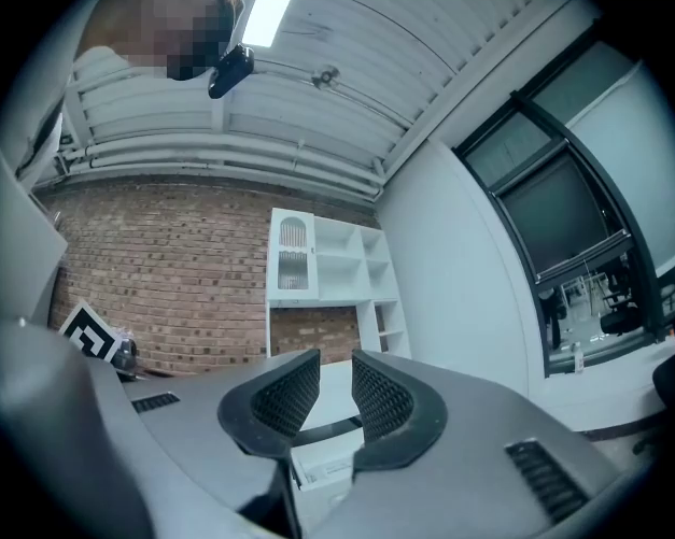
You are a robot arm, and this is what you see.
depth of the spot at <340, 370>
104.9 centimeters.

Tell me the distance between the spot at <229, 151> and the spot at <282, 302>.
approx 136.4 centimeters

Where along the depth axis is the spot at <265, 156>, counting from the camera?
124.9 centimeters from the camera.

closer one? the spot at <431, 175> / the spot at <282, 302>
The spot at <282, 302> is nearer the lens.

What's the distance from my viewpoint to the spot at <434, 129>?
Somewhere near 117.6 centimeters.

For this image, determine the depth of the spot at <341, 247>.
Roughly 143.2 centimeters from the viewpoint.

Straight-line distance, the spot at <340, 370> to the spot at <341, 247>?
About 98.9 centimeters.

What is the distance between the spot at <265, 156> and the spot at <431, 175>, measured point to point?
It's about 154.6 centimeters.

